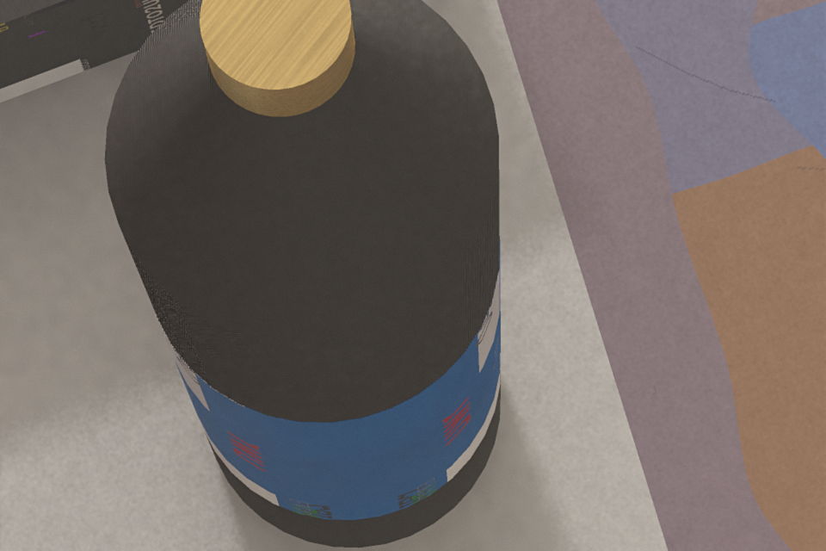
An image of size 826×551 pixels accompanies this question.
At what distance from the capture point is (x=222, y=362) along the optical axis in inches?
27.06

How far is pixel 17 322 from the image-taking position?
0.894 meters

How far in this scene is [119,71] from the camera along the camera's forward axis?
0.916 metres

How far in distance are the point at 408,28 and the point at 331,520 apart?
0.230m

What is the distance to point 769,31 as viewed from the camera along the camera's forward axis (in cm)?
91.3

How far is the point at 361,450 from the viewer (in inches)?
29.71

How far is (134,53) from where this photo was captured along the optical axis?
3.010 ft

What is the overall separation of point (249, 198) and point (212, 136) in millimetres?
16

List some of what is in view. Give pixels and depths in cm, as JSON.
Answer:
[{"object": "bottle", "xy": [321, 251], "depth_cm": 63.0}]

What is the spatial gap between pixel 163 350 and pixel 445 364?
191mm

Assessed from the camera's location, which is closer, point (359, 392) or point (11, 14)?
point (359, 392)

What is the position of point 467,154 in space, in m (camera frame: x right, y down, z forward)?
(0.012, -0.026, 0.647)

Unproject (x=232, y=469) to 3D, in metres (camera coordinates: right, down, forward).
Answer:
(-0.050, 0.054, 0.830)

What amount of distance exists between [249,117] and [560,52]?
32.5 centimetres

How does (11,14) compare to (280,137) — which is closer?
(280,137)

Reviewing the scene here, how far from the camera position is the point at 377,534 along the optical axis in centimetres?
85.6

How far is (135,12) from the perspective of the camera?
0.889 m

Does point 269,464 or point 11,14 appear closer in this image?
point 269,464
